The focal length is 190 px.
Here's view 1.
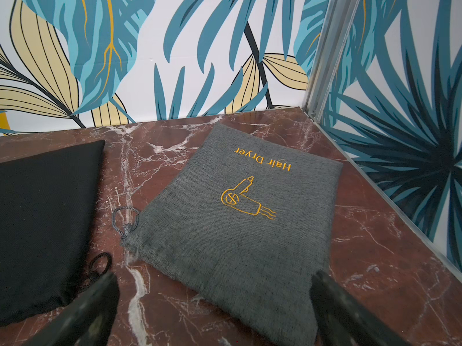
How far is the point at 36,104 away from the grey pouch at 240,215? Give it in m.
0.465
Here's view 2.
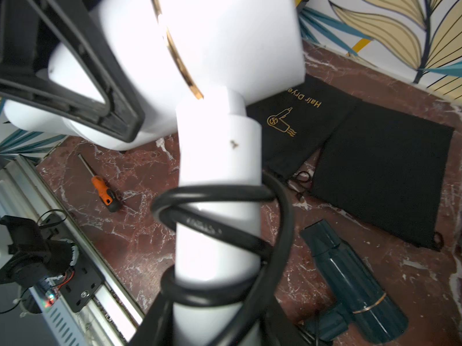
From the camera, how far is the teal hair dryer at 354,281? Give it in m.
0.300
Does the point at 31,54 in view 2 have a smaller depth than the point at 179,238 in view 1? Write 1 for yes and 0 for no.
1
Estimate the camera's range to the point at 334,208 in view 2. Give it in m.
0.398
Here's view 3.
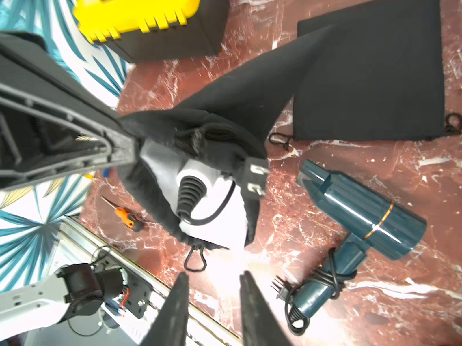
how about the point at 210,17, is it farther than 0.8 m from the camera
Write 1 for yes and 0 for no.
0
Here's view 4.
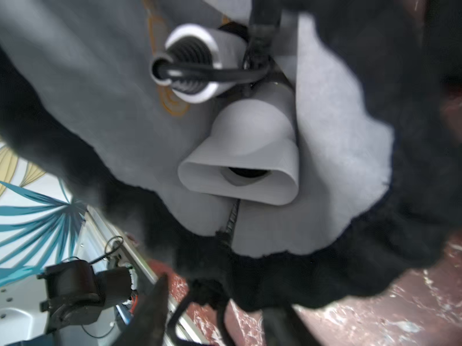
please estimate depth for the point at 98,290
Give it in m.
0.309
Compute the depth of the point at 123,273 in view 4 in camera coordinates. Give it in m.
0.361
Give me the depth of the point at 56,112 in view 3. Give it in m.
0.083
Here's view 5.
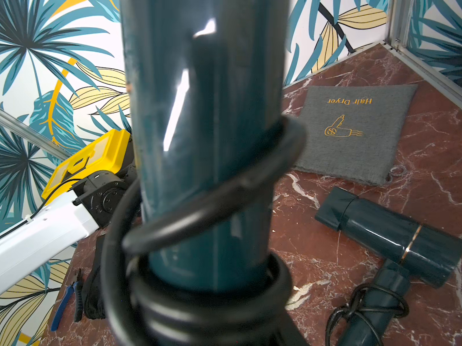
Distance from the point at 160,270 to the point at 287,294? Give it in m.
0.046
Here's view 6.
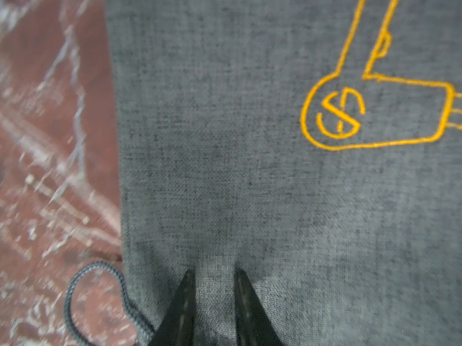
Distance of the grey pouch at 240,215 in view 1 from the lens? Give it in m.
0.241
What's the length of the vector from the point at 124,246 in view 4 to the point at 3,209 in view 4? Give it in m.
0.318
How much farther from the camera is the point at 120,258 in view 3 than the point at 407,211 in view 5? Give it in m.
0.136
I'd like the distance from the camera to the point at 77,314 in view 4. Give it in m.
0.278
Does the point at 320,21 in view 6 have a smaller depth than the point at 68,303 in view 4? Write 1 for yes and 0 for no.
1
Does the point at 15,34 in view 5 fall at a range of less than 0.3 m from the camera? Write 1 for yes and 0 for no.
0
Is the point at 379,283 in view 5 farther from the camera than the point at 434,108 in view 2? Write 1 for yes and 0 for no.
0
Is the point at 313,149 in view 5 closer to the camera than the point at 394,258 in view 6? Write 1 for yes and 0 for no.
0
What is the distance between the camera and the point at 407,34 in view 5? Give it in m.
0.548
